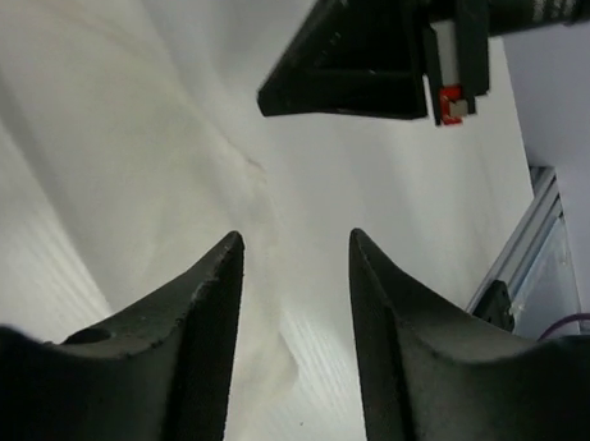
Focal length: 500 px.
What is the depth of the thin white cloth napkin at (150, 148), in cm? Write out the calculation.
Physical size ≈ 8.8 cm
Endpoints: (54, 206), (204, 117)
Size in the image = sqrt((204 - 54)^2 + (206 - 117)^2) = 174 px
Depth = focal length * physical size / size in the image = 500 * 8.8 / 174 = 25.3 cm
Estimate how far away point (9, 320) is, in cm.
20.8
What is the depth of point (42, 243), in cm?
21.7
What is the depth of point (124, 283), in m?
0.244
